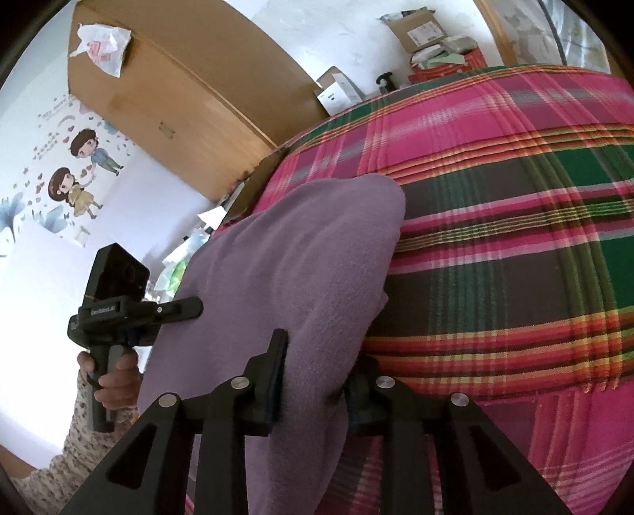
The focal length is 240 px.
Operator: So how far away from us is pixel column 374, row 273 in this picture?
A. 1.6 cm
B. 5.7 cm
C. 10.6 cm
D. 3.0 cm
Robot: C
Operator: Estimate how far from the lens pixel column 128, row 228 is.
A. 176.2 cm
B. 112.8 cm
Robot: B
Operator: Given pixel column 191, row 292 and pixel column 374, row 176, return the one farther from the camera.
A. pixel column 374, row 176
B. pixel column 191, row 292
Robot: B
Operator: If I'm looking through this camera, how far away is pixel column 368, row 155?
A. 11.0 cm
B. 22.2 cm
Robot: B
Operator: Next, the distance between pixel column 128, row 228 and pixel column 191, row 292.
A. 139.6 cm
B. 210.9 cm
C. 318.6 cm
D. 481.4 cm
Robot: A
